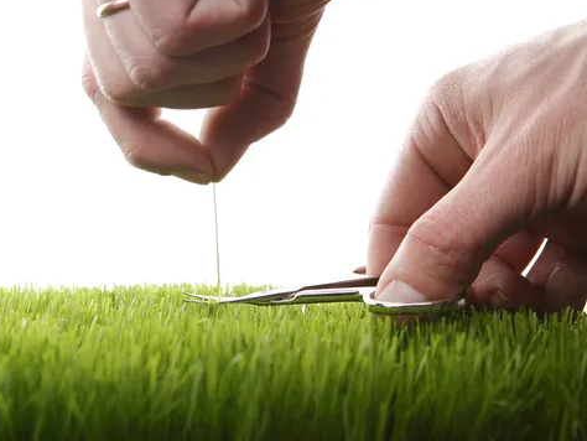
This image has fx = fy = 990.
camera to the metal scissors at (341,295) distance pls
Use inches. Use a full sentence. The metal scissors at (341,295) has a depth from the camera of 13.4 inches.
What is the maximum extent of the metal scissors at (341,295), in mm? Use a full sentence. From one end to the other, the metal scissors at (341,295) is roughly 97 millimetres.
